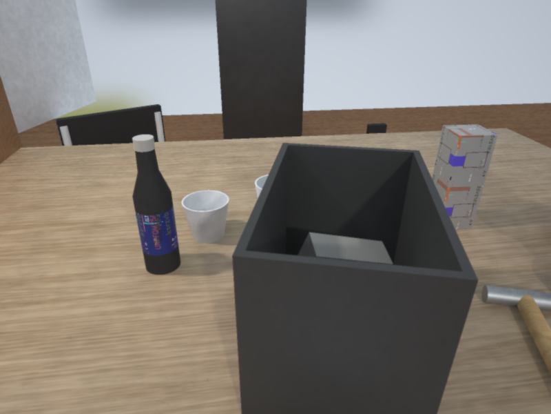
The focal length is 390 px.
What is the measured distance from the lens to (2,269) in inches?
26.76

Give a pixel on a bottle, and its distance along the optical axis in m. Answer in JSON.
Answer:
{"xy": [154, 210], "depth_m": 0.611}

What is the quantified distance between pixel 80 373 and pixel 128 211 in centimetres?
42.7

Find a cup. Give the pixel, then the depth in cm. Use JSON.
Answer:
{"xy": [207, 220], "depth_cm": 72.0}

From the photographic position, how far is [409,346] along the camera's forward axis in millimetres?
354

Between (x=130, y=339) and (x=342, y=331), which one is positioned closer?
(x=342, y=331)

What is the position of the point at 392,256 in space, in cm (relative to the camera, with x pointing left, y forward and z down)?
(-19.3, 65.1, 8.1)

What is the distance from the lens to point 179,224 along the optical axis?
0.81 meters

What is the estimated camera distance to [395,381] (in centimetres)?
37.7

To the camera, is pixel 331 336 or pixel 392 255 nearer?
pixel 331 336

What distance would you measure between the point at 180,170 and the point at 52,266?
44.8 cm

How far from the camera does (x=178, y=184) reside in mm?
987

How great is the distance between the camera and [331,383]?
39.3cm

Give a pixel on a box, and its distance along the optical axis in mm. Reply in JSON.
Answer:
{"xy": [463, 170], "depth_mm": 737}

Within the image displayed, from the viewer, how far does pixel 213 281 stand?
0.65 meters

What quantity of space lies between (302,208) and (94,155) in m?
0.80

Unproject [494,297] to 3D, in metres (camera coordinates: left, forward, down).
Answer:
(-0.330, 0.593, 0.136)

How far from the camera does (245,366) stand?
0.40 m

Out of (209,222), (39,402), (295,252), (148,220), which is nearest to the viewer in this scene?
(39,402)

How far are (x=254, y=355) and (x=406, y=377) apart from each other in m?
0.15
